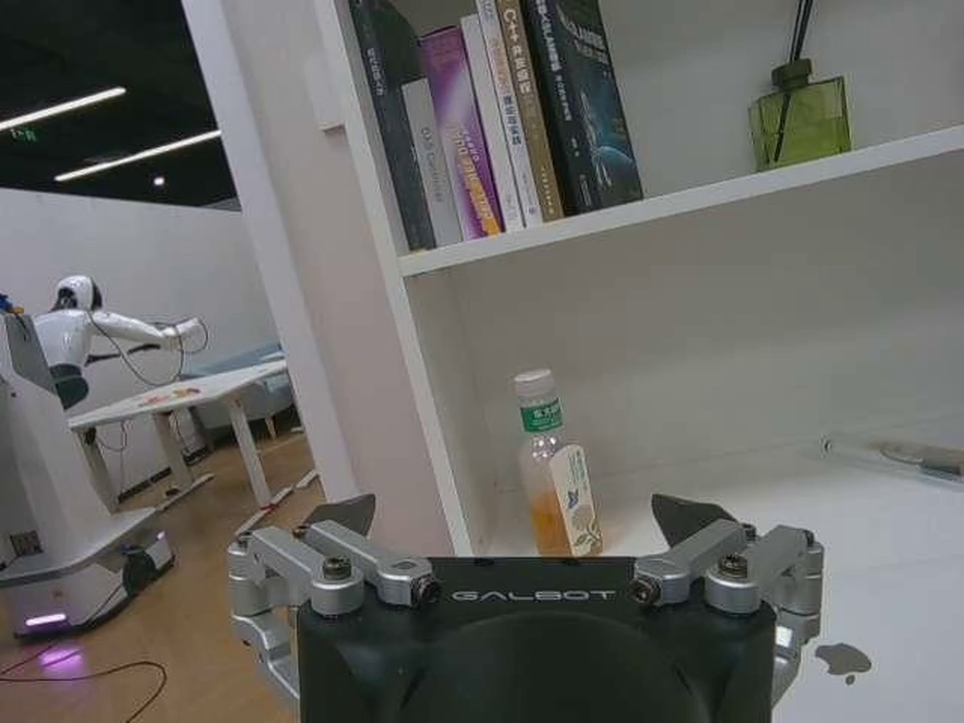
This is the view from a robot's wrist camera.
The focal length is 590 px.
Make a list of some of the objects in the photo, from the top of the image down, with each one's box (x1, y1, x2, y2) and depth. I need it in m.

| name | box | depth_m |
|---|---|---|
| book | [497, 0, 563, 221] | 0.533 |
| book | [349, 0, 435, 250] | 0.565 |
| book | [476, 0, 542, 227] | 0.556 |
| book | [526, 0, 643, 212] | 0.571 |
| book | [461, 15, 524, 232] | 0.555 |
| book | [420, 27, 503, 239] | 0.560 |
| green glass diffuser bottle | [750, 59, 851, 170] | 0.654 |
| book | [402, 78, 462, 247] | 0.579 |
| white robot | [0, 277, 200, 636] | 2.270 |
| blue sofa | [181, 343, 294, 437] | 4.837 |
| white table | [69, 360, 288, 509] | 3.063 |
| orange juice bottle | [515, 369, 602, 557] | 0.579 |
| white table | [488, 419, 964, 723] | 0.512 |

